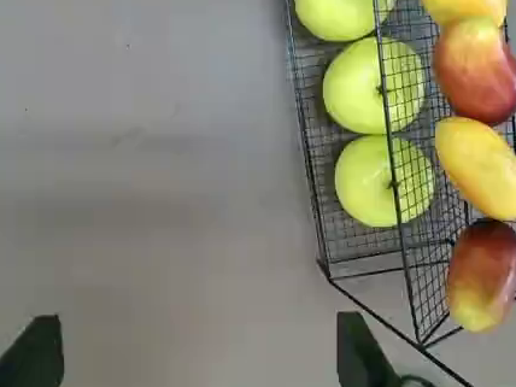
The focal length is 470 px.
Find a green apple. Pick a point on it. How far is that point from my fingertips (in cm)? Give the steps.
Where the fingertips would meet: at (203, 316), depth ≈ 15.6 cm
Green apple: at (355, 95), depth ≈ 50.1 cm
Ahead = object depth − fingertip depth = 50.1 − 15.6 = 34.5 cm
Right of the fingertips ≈ 14.3 cm
Down from the fingertips ≈ -11.6 cm
Straight-line distance = √(ahead² + right² + down²) = √(34.5² + 14.3² + (-11.6)²) = 39.1 cm
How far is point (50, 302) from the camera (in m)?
0.616
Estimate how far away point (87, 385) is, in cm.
63.3
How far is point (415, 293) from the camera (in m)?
0.615
